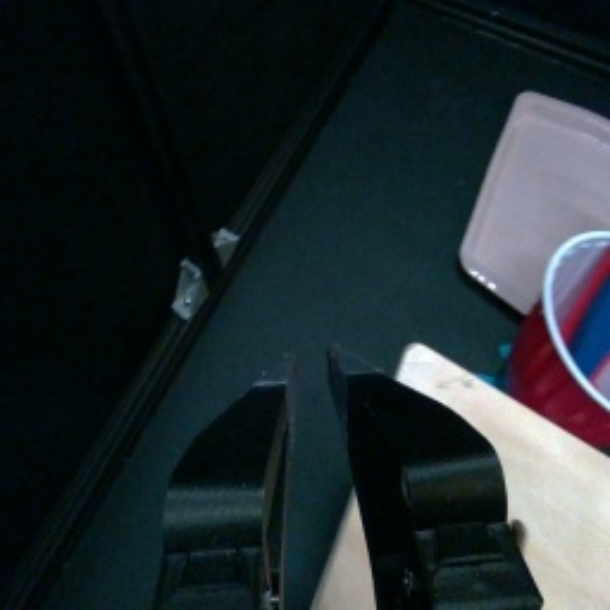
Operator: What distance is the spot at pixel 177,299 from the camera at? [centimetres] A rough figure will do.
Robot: 32 centimeters
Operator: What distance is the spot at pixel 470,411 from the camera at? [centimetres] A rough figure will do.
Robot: 19 centimeters
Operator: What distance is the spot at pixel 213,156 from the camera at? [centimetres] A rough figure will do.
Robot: 30 centimeters
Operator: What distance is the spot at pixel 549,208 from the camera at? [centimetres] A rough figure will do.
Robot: 36 centimeters
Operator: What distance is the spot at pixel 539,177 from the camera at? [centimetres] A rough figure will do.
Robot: 37 centimeters
